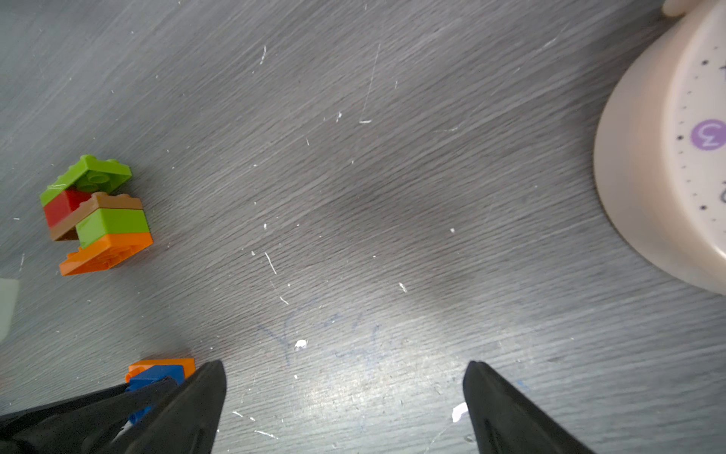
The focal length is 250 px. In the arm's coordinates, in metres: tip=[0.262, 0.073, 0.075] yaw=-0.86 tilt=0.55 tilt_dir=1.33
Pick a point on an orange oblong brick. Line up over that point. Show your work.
Orange oblong brick: at (114, 246)
Where the gripper would land: (389, 314)
Error right in the image ≈ -0.203 m
Error up in the image ≈ 0.034 m
Image right, in the arm's axes = (cos(yaw), sin(yaw)) = (cos(-0.86), sin(-0.86)) = (0.652, -0.758)
Image up, in the arm's axes = (-sin(yaw), cos(yaw)) = (0.758, 0.652)
Move = error right × image right + error up × image up = -0.203 × (0.652, -0.758) + 0.034 × (0.758, 0.652) = (-0.107, 0.176) m
Goal = tip + move = (0.262, 0.073) + (-0.107, 0.176) = (0.155, 0.249) m
Length of the move = √((-0.107)² + 0.176²) = 0.206 m
Already lined up (within 0.02 m)? 0.206 ≥ 0.02, so no
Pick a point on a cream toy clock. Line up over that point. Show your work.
Cream toy clock: at (646, 144)
Where the gripper would land: (389, 314)
Error right in the image ≈ 0.104 m
Error up in the image ≈ 0.082 m
Image right, in the arm's axes = (cos(yaw), sin(yaw)) = (cos(-0.86), sin(-0.86)) = (0.652, -0.758)
Image up, in the arm's axes = (-sin(yaw), cos(yaw)) = (0.758, 0.652)
Move = error right × image right + error up × image up = 0.104 × (0.652, -0.758) + 0.082 × (0.758, 0.652) = (0.130, -0.025) m
Goal = tip + move = (0.262, 0.073) + (0.130, -0.025) = (0.392, 0.048) m
Length of the move = √(0.130² + (-0.025)²) = 0.132 m
Already lined up (within 0.02 m)? 0.132 ≥ 0.02, so no
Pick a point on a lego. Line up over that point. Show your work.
Lego: at (94, 175)
Where the gripper would land: (389, 314)
Error right in the image ≈ -0.229 m
Error up in the image ≈ 0.085 m
Image right, in the arm's axes = (cos(yaw), sin(yaw)) = (cos(-0.86), sin(-0.86)) = (0.652, -0.758)
Image up, in the arm's axes = (-sin(yaw), cos(yaw)) = (0.758, 0.652)
Move = error right × image right + error up × image up = -0.229 × (0.652, -0.758) + 0.085 × (0.758, 0.652) = (-0.085, 0.229) m
Goal = tip + move = (0.262, 0.073) + (-0.085, 0.229) = (0.177, 0.302) m
Length of the move = √((-0.085)² + 0.229²) = 0.244 m
Already lined up (within 0.02 m)? 0.244 ≥ 0.02, so no
